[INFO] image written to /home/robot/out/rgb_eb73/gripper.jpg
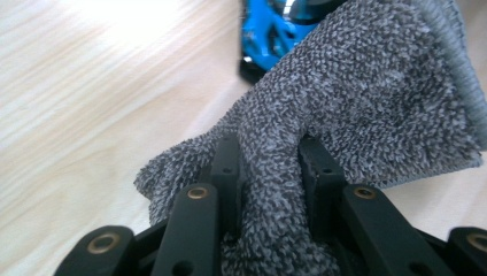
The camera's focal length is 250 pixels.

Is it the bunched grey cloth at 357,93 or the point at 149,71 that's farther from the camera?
The point at 149,71

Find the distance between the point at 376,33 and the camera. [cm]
8.8 cm

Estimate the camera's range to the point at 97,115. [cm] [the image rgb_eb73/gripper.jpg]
13.5 cm

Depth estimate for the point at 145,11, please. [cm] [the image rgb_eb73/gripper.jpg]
16.2 cm

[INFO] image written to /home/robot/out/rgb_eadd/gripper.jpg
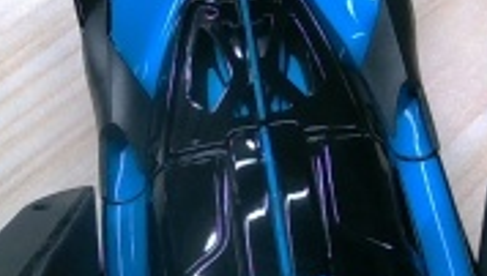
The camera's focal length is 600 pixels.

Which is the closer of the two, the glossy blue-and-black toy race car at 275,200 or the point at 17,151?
The glossy blue-and-black toy race car at 275,200

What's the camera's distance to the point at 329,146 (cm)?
9.0 cm

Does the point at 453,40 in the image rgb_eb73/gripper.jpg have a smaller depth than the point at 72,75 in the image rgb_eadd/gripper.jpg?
Yes

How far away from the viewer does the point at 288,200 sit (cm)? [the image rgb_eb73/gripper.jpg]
7.6 cm

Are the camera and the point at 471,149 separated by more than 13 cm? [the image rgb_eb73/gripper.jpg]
No

